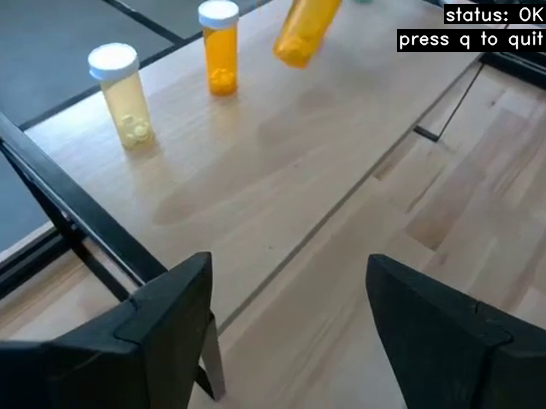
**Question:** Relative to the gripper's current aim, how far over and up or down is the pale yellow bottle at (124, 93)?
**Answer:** left by 9.1 cm, then up by 4.5 cm

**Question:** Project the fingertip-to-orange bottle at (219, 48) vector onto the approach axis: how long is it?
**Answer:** 17.8 cm

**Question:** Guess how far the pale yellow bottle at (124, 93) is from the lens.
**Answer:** 21.3 cm

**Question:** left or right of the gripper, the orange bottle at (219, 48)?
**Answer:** left

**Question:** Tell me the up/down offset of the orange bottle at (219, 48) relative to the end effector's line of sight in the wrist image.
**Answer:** up by 7.2 cm

